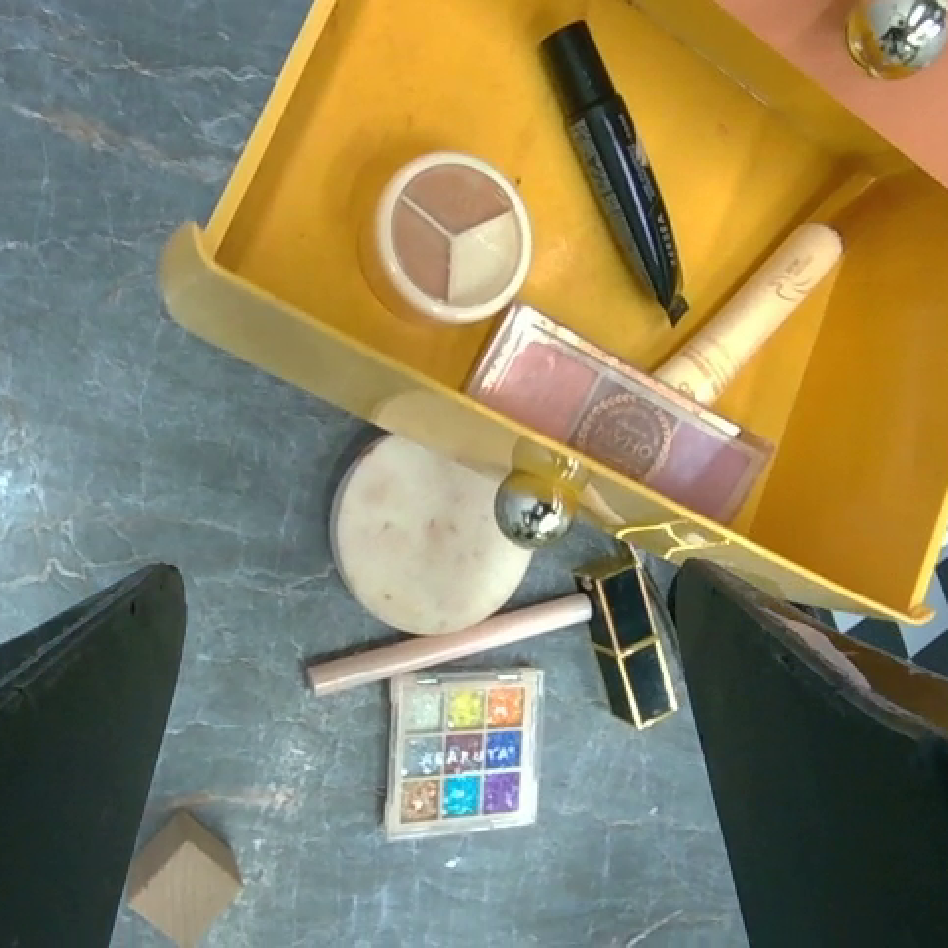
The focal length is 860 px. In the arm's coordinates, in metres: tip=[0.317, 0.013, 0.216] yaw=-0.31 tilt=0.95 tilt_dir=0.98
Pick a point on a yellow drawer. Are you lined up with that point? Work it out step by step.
Yellow drawer: pixel (415, 78)
Going straight down, the gripper lands at: (247, 532)
Error right in the picture ≈ 0.035 m
Error up in the picture ≈ 0.141 m
Picture right, in the arm's axes = (cos(yaw), sin(yaw)) = (cos(-0.31), sin(-0.31)) = (0.952, -0.305)
Picture up, in the arm's axes = (-sin(yaw), cos(yaw)) = (0.305, 0.952)
Move = error right × picture right + error up × picture up = 0.035 × (0.952, -0.305) + 0.141 × (0.305, 0.952) = (0.076, 0.124) m
New position = tip + move = (0.317, 0.013) + (0.076, 0.124) = (0.393, 0.137) m
Length of the move = √(0.076² + 0.124²) = 0.145 m
Lined up (within 0.02 m)? 0.145 ≥ 0.02, so no
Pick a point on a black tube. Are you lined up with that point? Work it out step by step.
Black tube: pixel (595, 113)
Going straight down, the gripper lands at: (247, 532)
Error right in the picture ≈ 0.087 m
Error up in the picture ≈ 0.132 m
Picture right, in the arm's axes = (cos(yaw), sin(yaw)) = (cos(-0.31), sin(-0.31)) = (0.952, -0.305)
Picture up, in the arm's axes = (-sin(yaw), cos(yaw)) = (0.305, 0.952)
Move = error right × picture right + error up × picture up = 0.087 × (0.952, -0.305) + 0.132 × (0.305, 0.952) = (0.123, 0.099) m
New position = tip + move = (0.317, 0.013) + (0.123, 0.099) = (0.440, 0.112) m
Length of the move = √(0.123² + 0.099²) = 0.158 m
Lined up (within 0.02 m)? 0.158 ≥ 0.02, so no
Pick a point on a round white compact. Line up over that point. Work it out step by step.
Round white compact: pixel (427, 561)
Going straight down, the gripper lands at: (247, 532)
Error right in the picture ≈ 0.071 m
Error up in the picture ≈ -0.013 m
Picture right, in the arm's axes = (cos(yaw), sin(yaw)) = (cos(-0.31), sin(-0.31)) = (0.952, -0.305)
Picture up, in the arm's axes = (-sin(yaw), cos(yaw)) = (0.305, 0.952)
Move = error right × picture right + error up × picture up = 0.071 × (0.952, -0.305) + (-0.013) × (0.305, 0.952) = (0.064, -0.034) m
New position = tip + move = (0.317, 0.013) + (0.064, -0.034) = (0.381, -0.021) m
Length of the move = √(0.064² + (-0.034)²) = 0.072 m
Lined up already (within 0.02 m)? 0.072 ≥ 0.02, so no
